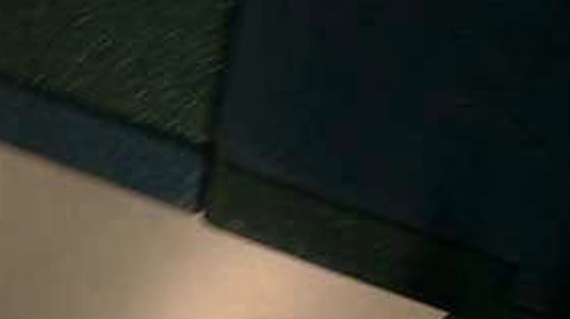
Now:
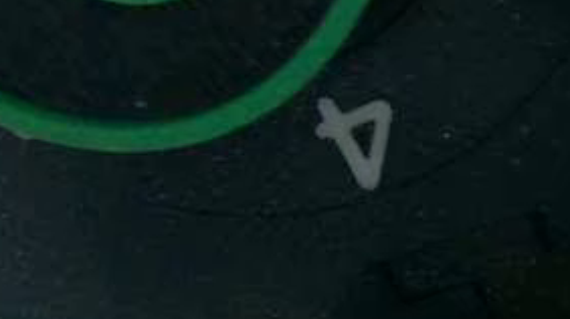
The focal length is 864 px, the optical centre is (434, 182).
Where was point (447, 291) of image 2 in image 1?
moved
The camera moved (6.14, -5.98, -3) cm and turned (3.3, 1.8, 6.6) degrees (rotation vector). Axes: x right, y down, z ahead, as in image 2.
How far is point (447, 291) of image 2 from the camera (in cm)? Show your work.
In image 1: it moved, so can't triangulate
Estimated depth ≈ 9.5 cm
